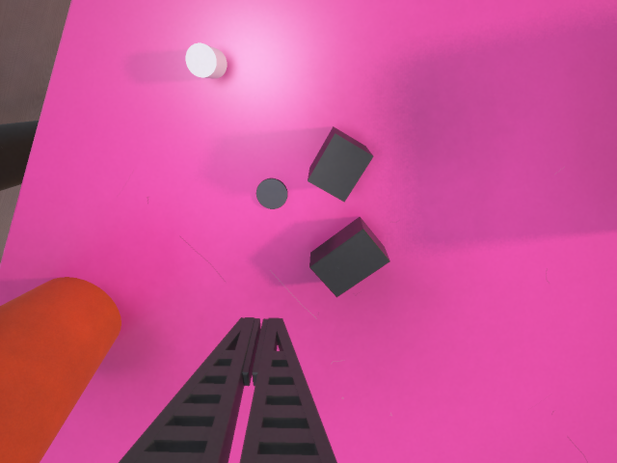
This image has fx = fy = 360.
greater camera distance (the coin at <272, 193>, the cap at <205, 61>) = the coin
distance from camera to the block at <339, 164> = 16.7 centimetres
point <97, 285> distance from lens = 23.5 centimetres
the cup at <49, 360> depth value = 17.7 centimetres
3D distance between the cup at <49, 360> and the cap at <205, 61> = 16.5 centimetres
